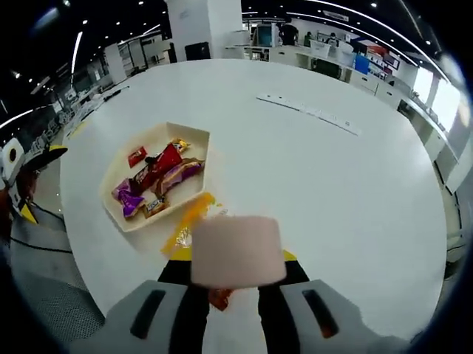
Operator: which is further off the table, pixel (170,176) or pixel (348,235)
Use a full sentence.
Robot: The one that's higher is pixel (170,176).
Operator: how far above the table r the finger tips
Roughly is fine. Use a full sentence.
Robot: To bring its tips level with the table, the hand must descend 2 inches.
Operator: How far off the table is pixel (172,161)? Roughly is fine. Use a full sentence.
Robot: Measured up from the table, pixel (172,161) is at 1 inch.
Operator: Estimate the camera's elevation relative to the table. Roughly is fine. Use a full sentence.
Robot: The camera is 7 inches above the table.
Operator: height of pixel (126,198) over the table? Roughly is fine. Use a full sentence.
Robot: Measured up from the table, pixel (126,198) is at 1 inch.
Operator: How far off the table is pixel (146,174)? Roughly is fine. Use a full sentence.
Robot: Relative to the table, the height of pixel (146,174) is 1 inch.
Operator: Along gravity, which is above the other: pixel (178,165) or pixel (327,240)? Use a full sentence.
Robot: Of pixel (178,165) and pixel (327,240), pixel (178,165) is higher.
